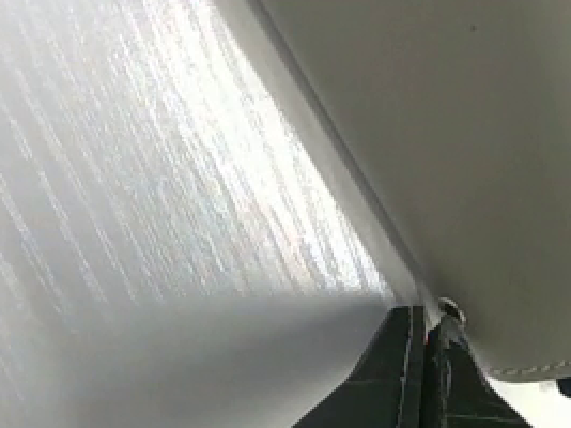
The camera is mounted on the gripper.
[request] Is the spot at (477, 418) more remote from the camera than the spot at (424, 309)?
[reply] nope
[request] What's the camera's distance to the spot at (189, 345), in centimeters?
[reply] 13.5
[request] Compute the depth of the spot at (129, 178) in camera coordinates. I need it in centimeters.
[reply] 12.9
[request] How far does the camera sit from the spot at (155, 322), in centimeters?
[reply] 13.3
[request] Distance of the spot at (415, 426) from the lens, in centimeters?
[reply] 9.4
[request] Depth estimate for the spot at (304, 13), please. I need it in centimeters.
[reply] 12.7
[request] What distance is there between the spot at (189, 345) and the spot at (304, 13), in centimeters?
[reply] 5.4
